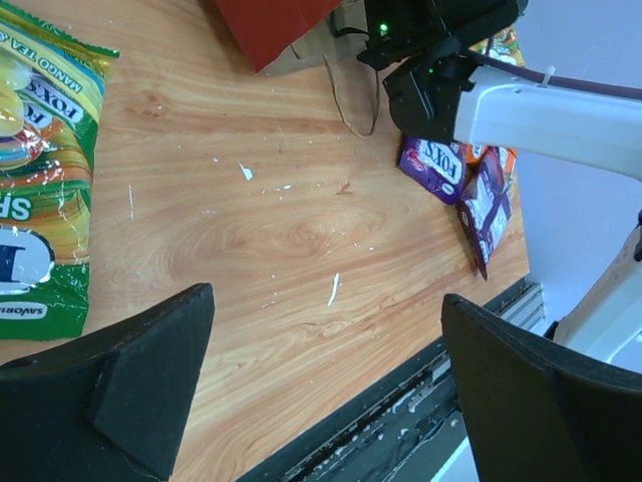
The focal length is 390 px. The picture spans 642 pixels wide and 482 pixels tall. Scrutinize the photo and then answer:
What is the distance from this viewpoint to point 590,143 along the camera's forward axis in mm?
305

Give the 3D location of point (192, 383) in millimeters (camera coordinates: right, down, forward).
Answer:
(-44, 45, 128)

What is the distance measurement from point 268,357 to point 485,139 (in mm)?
265

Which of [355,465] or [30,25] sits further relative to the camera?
[355,465]

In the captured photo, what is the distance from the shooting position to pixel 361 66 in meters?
0.429

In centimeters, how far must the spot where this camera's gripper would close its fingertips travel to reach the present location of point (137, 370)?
7.4

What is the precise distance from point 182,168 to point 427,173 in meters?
0.310

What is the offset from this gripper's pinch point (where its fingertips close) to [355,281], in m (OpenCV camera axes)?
(0.030, 0.019, 0.250)

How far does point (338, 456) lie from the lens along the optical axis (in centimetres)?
36.8

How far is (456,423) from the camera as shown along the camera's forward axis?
1.705ft

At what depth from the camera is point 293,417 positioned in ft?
1.091

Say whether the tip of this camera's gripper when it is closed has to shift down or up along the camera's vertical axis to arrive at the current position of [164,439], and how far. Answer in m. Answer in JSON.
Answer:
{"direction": "down", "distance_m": 0.035}

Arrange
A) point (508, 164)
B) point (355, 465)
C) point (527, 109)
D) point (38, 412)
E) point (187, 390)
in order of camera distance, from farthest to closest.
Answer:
1. point (508, 164)
2. point (355, 465)
3. point (527, 109)
4. point (187, 390)
5. point (38, 412)

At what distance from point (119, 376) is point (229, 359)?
219 millimetres

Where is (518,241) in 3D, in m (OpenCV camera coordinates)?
(0.364, -0.006, 0.743)

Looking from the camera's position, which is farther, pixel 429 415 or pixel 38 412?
pixel 429 415

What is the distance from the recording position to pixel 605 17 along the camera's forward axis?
668 millimetres

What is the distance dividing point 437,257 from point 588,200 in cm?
41.8

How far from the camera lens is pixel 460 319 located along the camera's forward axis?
0.410ft

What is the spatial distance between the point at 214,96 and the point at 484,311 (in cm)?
25.9

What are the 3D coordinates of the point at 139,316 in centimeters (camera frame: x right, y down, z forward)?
(-5.1, 1.9, 10.5)

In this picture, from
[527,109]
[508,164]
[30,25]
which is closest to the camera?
[30,25]

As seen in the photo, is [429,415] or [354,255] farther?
[429,415]

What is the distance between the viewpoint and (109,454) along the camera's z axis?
0.081m

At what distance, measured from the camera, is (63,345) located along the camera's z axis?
8.3 centimetres

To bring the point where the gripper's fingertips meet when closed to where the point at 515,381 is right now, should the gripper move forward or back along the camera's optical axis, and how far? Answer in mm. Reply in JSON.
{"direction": "back", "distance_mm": 61}

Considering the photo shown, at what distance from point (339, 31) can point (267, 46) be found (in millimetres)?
162
